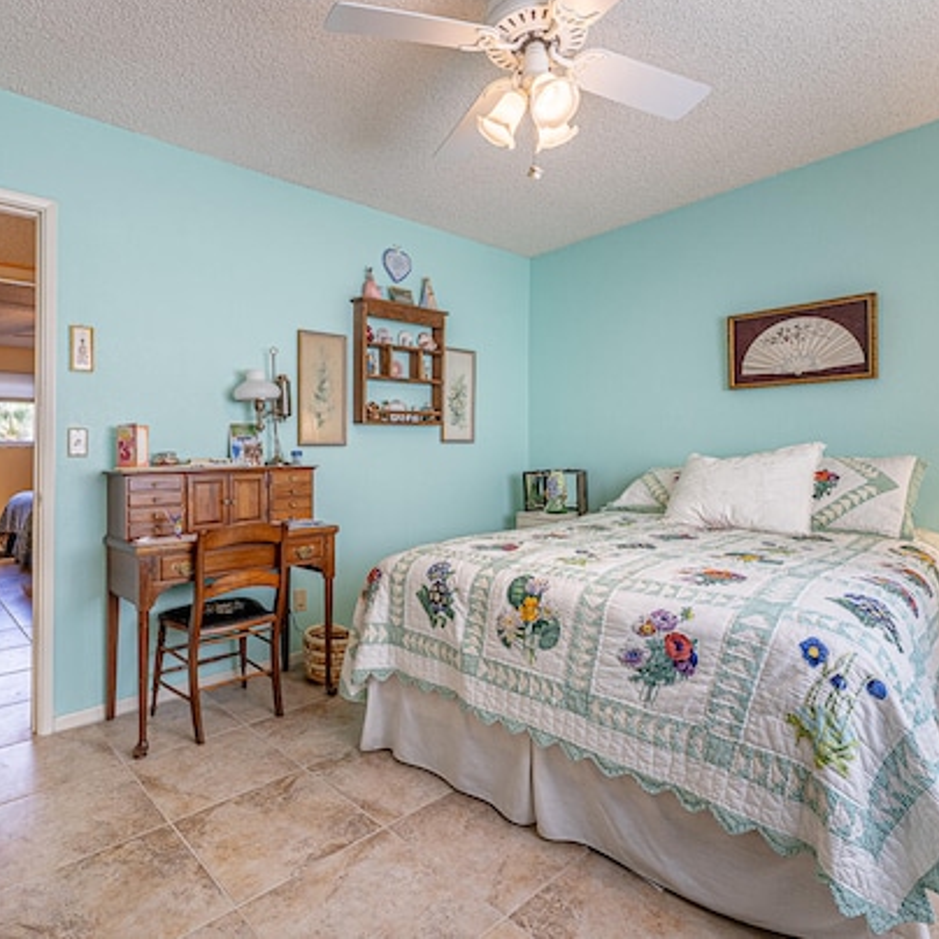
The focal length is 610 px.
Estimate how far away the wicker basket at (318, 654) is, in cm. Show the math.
Edge pixels: (333, 623), (333, 685)
Actual span ≈ 30.1 cm
Span in the image = 685 - 623 = 62 px
Distance = focal length · actual span / span in the image = 610 · 30.1 / 62 = 296.1 cm
